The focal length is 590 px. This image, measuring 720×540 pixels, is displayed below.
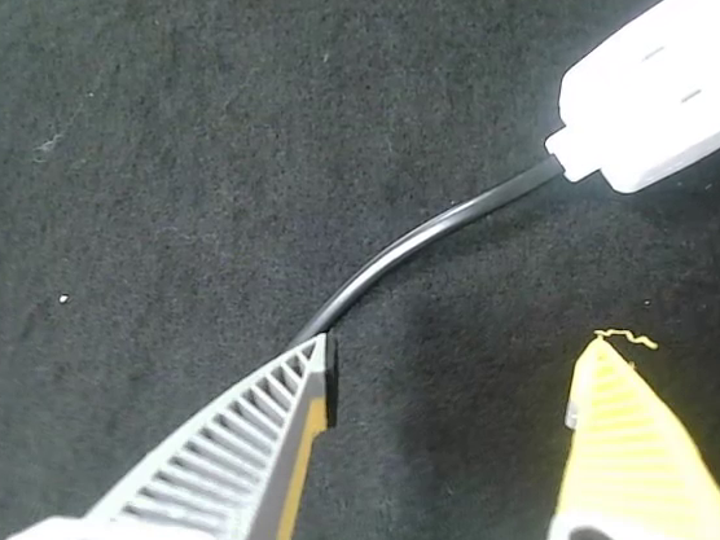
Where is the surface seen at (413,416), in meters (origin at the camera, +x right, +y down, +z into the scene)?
(0.013, 0.035, 0.141)

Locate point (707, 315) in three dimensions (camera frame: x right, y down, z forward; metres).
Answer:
(0.075, 0.010, 0.127)

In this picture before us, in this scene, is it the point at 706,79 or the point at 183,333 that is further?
the point at 183,333

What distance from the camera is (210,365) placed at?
6.24 inches

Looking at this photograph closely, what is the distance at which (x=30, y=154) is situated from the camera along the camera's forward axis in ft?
0.614

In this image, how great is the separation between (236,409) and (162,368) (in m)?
0.068

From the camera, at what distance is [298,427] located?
0.102 m

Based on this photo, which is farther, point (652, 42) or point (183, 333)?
point (183, 333)

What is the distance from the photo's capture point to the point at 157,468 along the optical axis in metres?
0.089

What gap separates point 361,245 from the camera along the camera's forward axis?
15.2cm

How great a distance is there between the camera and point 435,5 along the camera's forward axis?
15.6 cm

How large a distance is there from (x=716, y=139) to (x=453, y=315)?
6.6cm

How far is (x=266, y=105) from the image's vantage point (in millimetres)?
166

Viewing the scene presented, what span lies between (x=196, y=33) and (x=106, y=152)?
45 millimetres

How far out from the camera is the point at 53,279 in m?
0.177

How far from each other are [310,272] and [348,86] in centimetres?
5.2

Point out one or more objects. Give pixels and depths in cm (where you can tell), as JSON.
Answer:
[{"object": "white outlet socket", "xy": [672, 66], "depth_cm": 11.7}, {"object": "black cable", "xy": [413, 249]}, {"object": "black table", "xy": [156, 152], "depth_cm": 17.4}]

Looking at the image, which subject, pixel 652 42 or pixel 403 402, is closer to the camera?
pixel 652 42
